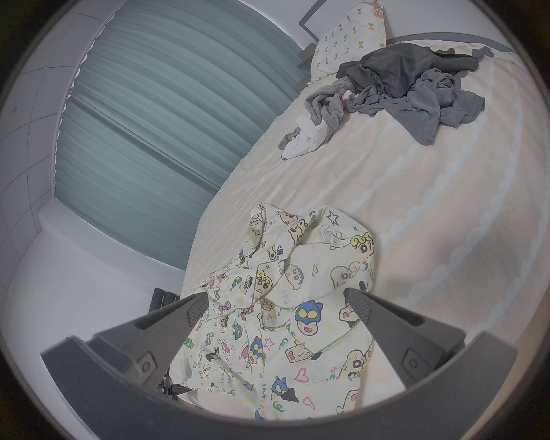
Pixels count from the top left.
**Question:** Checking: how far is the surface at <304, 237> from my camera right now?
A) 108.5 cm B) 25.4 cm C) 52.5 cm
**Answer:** B)

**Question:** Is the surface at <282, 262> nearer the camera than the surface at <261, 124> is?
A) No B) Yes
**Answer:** B)

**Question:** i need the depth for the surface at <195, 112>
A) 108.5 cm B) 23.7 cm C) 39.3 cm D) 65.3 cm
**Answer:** A)

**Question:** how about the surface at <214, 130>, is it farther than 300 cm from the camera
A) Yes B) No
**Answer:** B)

